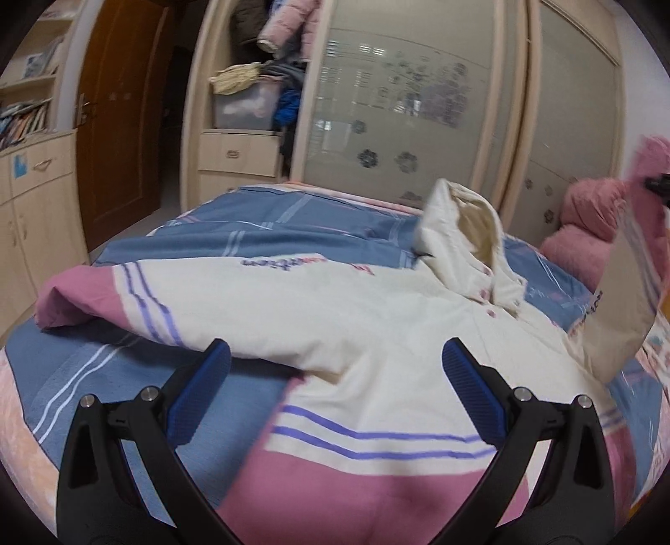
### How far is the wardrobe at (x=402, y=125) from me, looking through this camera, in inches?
I'd say 36.2in.

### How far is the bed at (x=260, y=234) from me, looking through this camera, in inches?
I'd say 17.7in.

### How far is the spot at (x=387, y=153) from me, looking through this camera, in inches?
I'd say 38.6in.

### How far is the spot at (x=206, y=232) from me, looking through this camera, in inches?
I'd say 18.4in.

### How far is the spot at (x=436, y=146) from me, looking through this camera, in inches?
I'd say 36.9in.

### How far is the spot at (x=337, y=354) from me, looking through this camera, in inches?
I'd say 8.9in.

